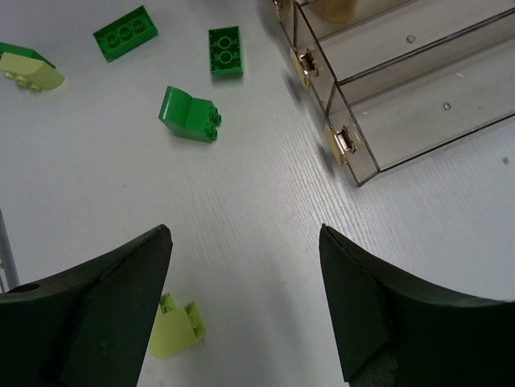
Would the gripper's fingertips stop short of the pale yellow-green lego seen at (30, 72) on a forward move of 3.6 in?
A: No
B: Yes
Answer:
B
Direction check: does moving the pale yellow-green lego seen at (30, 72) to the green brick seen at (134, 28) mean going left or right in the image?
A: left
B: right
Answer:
B
